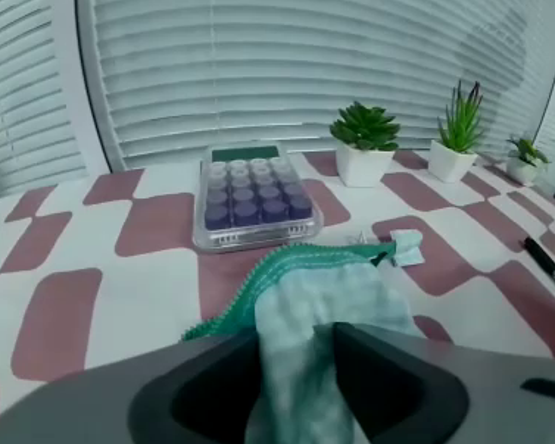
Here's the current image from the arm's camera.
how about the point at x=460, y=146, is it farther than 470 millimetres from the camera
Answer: no
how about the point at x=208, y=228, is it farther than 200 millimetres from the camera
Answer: no
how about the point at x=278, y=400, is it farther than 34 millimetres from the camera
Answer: yes
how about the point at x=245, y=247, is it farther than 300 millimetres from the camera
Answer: no
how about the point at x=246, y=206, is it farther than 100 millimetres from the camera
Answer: yes
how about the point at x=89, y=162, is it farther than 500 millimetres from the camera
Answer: no
